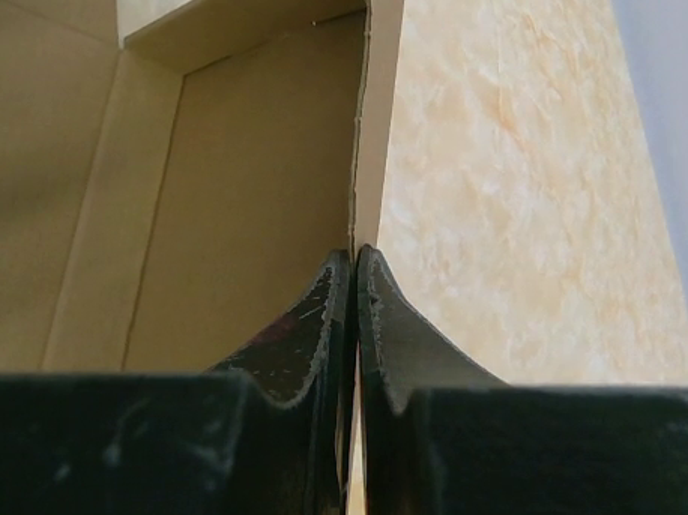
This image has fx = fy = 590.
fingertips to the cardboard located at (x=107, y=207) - 13.4 cm
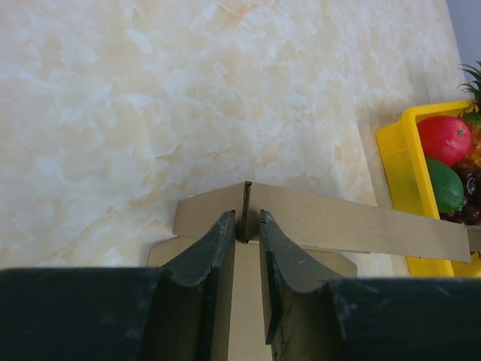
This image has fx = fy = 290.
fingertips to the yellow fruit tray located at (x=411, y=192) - 32.3 cm
